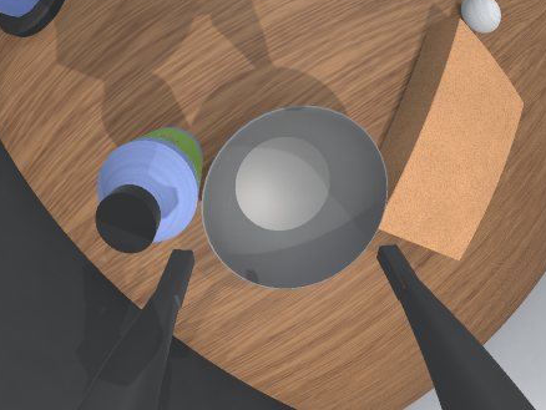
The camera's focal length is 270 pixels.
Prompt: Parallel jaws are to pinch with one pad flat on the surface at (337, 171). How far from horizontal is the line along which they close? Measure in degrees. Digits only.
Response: 46

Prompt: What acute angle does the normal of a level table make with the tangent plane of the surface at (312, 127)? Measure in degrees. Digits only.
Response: 39

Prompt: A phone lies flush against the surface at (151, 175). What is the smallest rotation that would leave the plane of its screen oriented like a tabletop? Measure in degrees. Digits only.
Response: 56

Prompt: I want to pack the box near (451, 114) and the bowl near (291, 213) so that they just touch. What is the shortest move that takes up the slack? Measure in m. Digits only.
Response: 0.009

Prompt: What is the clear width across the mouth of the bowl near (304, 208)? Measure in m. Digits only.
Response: 0.153

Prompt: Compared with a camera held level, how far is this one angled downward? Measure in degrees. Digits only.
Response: 66

